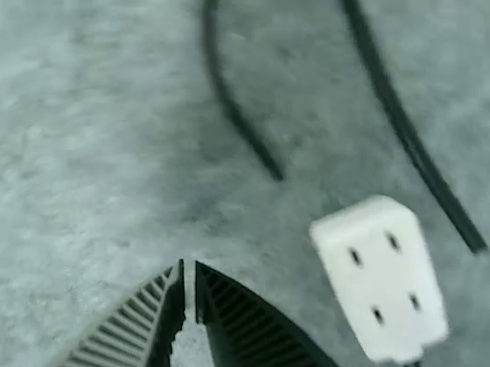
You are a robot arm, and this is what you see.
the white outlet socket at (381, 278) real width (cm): 3
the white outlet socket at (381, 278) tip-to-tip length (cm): 5
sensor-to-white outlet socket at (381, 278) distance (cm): 12
